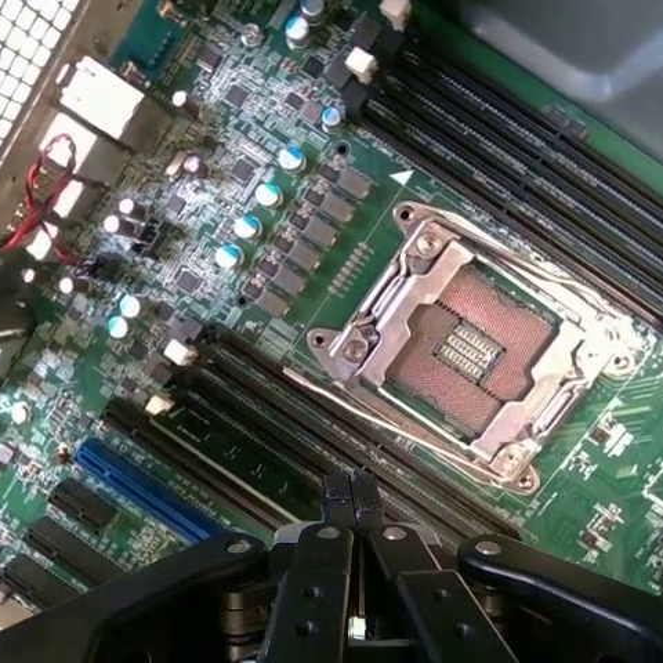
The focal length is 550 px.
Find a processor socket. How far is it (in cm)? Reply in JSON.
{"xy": [477, 346], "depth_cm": 19.8}
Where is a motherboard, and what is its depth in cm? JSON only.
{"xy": [283, 180], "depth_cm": 19.8}
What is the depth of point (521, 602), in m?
0.095
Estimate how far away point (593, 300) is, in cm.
19.1
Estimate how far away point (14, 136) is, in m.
0.169
